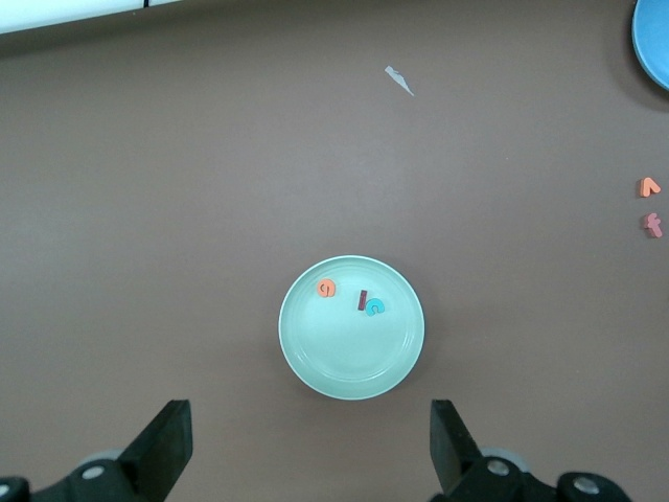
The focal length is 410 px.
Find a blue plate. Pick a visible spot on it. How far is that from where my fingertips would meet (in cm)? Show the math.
Where the fingertips would meet: at (312, 408), depth ≈ 16.4 cm
Blue plate: at (351, 355), depth ≈ 56.6 cm
Forward = object depth − fingertip depth = 56.6 − 16.4 = 40.2 cm
Right of the fingertips ≈ 3.0 cm
Down from the fingertips ≈ 7.7 cm
Total distance = √(forward² + right² + down²) = √(40.2² + 3.0² + 7.7²) = 41.0 cm
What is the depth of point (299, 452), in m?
0.58
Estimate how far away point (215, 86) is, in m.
0.57
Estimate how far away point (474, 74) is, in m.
0.55
